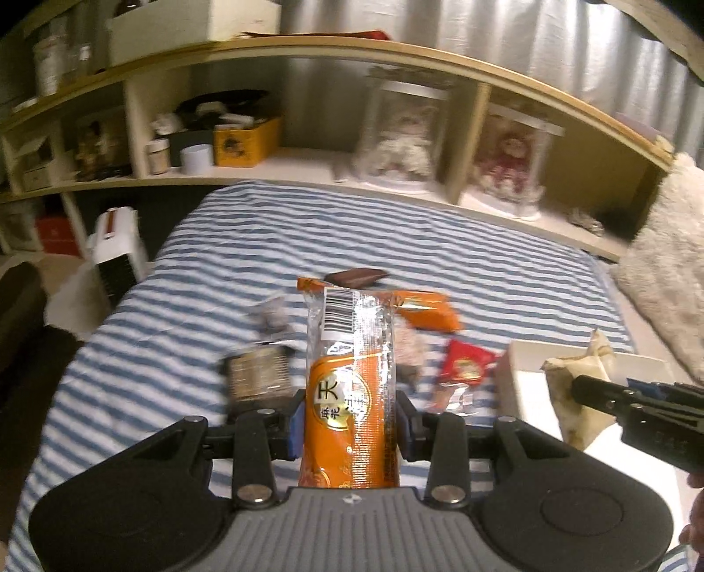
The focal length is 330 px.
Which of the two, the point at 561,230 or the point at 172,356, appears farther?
the point at 561,230

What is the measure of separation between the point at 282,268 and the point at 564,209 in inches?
29.77

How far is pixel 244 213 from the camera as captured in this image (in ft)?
1.616

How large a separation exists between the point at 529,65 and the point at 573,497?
97.7 centimetres

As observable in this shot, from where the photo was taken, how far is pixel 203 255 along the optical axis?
15.98 inches

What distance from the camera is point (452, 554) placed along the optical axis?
0.145ft

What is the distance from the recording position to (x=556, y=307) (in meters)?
0.434

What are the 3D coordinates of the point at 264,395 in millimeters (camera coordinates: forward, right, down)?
(266, -72, 62)

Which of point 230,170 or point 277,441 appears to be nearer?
point 277,441

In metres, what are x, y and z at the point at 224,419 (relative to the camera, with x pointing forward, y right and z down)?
(0.271, -0.113, 0.088)

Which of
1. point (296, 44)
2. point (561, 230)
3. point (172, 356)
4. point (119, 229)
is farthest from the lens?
point (561, 230)

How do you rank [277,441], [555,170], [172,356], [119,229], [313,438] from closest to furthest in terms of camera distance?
1. [277,441]
2. [313,438]
3. [172,356]
4. [119,229]
5. [555,170]

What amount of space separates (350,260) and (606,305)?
0.460m

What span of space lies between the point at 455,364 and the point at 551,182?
2.409ft

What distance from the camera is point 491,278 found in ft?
1.511

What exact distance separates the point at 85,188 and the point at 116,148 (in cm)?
13.5

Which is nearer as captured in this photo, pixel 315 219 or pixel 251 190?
pixel 315 219

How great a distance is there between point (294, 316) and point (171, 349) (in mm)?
140

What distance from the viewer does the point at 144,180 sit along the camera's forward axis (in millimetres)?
598

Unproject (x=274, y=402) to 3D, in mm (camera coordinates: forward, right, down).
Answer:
(267, -64, 69)

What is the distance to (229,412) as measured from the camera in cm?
26.6

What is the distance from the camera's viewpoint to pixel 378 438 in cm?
12.0

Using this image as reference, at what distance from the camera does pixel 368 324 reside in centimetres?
14.3
